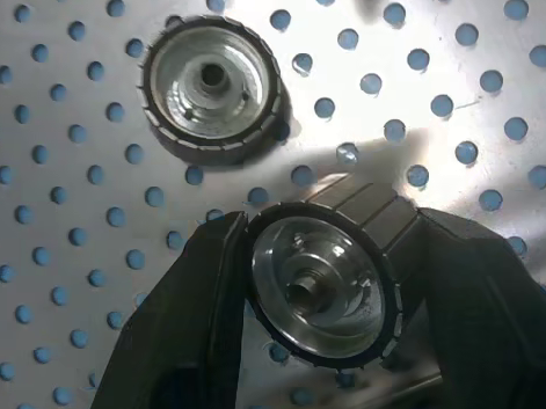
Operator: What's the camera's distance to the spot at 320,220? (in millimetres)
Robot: ~91 mm.
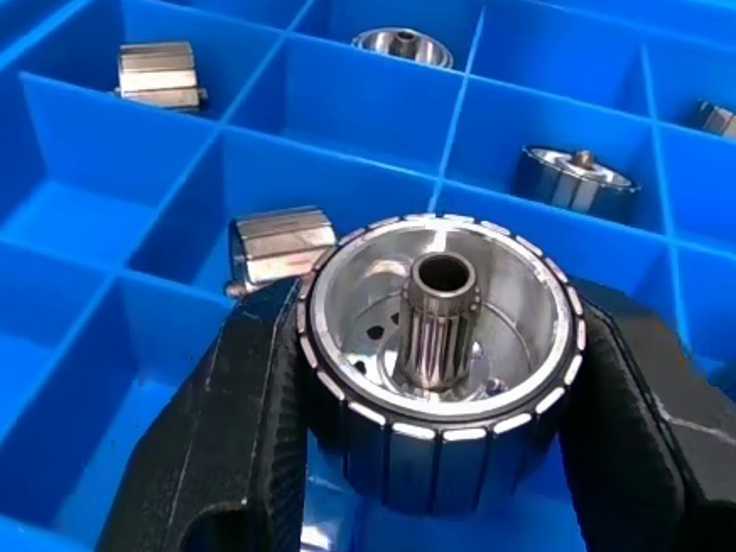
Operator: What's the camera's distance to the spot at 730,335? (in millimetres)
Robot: ~164 mm.
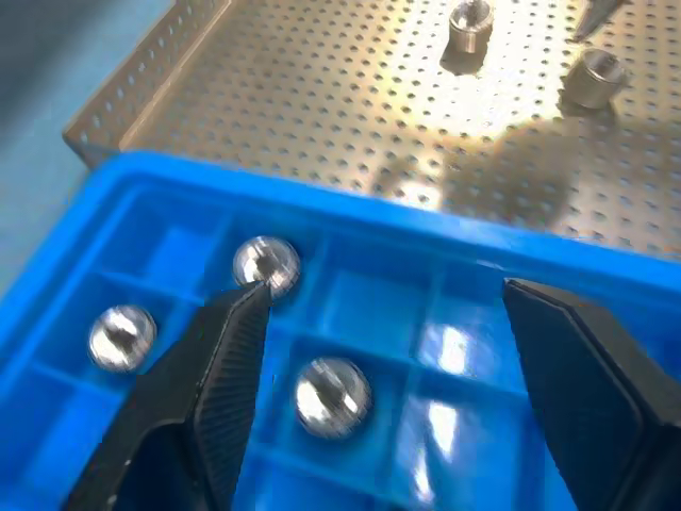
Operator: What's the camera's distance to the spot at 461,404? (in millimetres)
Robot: ~184 mm.
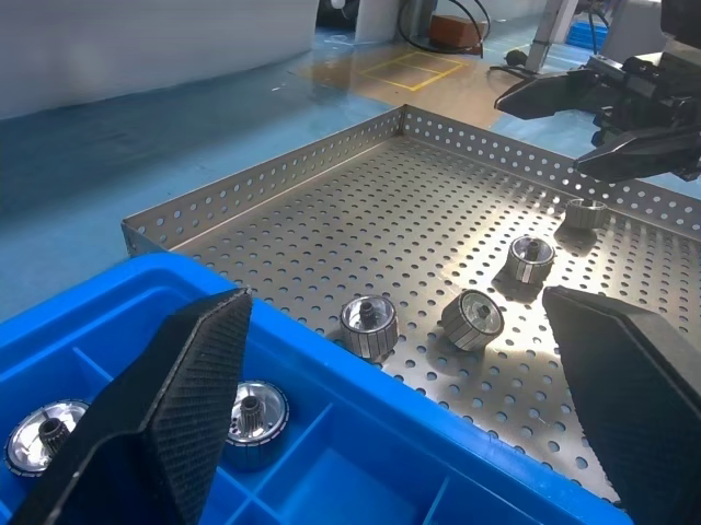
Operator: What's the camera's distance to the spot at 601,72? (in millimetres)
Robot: ~272 mm.
